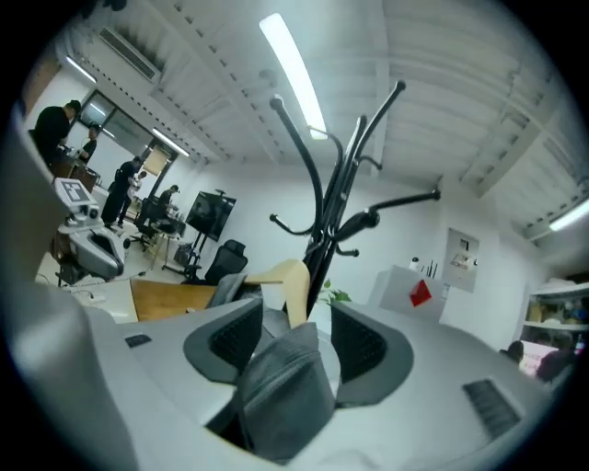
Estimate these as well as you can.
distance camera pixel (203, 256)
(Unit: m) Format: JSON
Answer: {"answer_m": 2.34}
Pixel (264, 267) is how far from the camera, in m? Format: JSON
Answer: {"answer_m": 1.81}
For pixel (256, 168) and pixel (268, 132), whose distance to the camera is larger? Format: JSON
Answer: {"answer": "pixel (256, 168)"}
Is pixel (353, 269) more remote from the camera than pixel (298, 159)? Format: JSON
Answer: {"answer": false}
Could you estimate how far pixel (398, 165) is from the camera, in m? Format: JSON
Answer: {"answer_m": 1.47}
